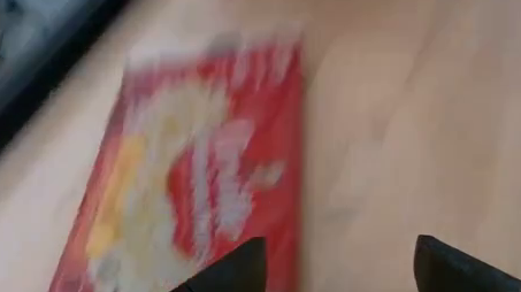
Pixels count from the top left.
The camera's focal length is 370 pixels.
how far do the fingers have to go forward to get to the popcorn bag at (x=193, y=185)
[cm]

Approximately 4 centimeters

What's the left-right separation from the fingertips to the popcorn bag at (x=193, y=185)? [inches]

Left: 2 inches

